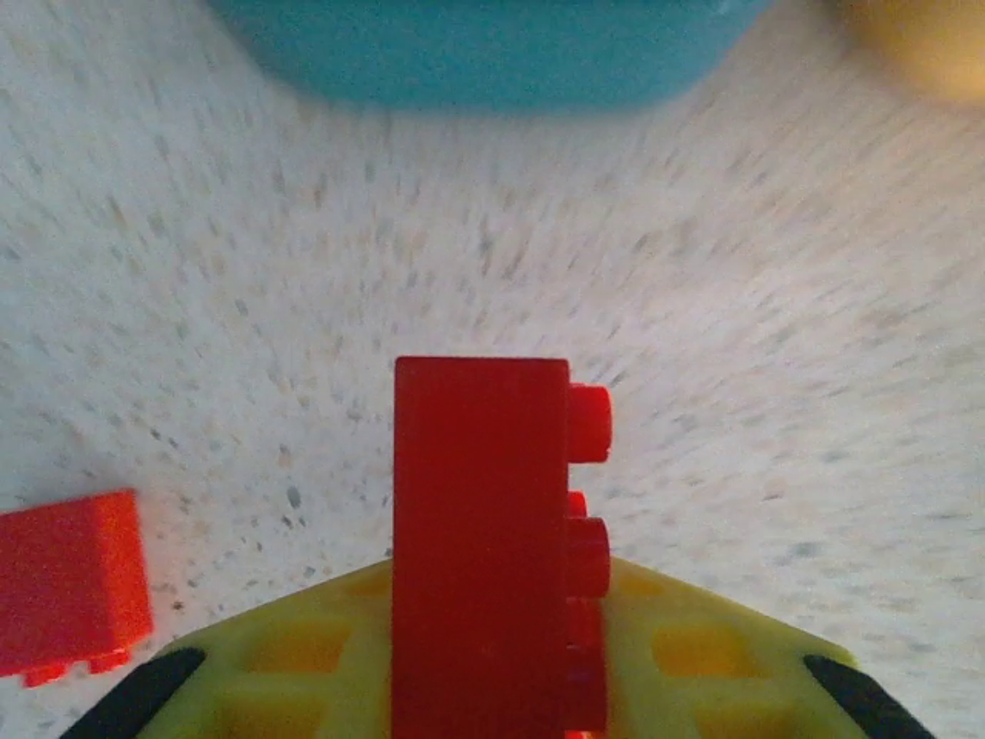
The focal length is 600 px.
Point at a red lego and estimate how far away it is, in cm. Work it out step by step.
Location: (73, 596)
Edges: (57, 504), (77, 660)
Span in the image = sqrt((77 - 57)**2 + (660 - 504)**2) = 157 px
Physical span ~ 3.7 cm
Depth = focal length * physical span / span in the image = 600 * 3.7 / 157 = 14.1 cm
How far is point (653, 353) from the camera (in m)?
0.163
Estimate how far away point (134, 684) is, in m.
0.058
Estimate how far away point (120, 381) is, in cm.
16.2
